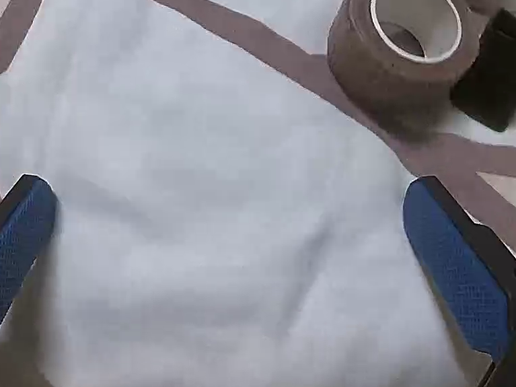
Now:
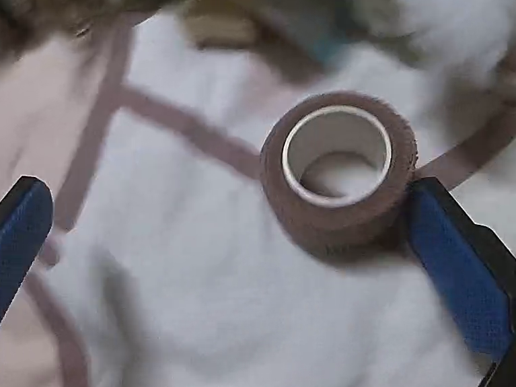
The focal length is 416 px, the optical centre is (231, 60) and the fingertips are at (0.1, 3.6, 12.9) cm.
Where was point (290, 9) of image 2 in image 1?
out of view
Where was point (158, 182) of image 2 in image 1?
[105, 20]
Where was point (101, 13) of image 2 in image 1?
out of view
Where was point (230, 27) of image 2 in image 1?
out of view
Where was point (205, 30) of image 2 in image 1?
out of view
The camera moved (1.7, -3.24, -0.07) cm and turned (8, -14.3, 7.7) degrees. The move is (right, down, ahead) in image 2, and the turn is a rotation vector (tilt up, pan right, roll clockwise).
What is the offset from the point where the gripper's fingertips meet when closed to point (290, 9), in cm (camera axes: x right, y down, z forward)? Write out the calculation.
Same point in image 1: out of view, so can't triangulate
Depth ~ 14.7 cm
Right of the camera = (x - centre x) * depth / focal length = (290 - 231) * 14.7 / 416 = 2.1 cm
Down from the camera = (y - centre y) * depth / focal length = (9 - 60) * 14.7 / 416 = -1.8 cm
Offset = (right, down, depth) - fingertips = (2.1, -1.8, 14.7) - (0.1, 3.6, 12.9) = (2.0, -5.4, 1.8) cm
Would the fingertips close on that exact spot? no
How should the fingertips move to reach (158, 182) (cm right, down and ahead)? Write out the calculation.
Same point in image 1: (105, 20)
Lens distortion: small
With the camera's turn undone = (105, 20) rotated by (-8, 14.3, -7.7) degrees = (212, 88)
Parallax in y = 88 - 182 = -94 px
Pixels from centre = 88 - 60 = 28 px
Depth = (focal length * move down - pixels from centre * move ahead) / parallax = (416 * (-3.24) - 28 * (-0.07)) / (-94) = (-1347.84 - (-1.96)) / (-94) = -1345.88 / (-94) = 14.3 cm
Right of the camera ~ -2.6 cm
Down from the camera ~ 4.4 cm
Offset = (right, down, depth) - fingertips = (-2.6, 4.4, 14.3) - (0.1, 3.6, 12.9) = (-2.7, 0.8, 1.4) cm
Would the fingertips close on that exact spot? maybe
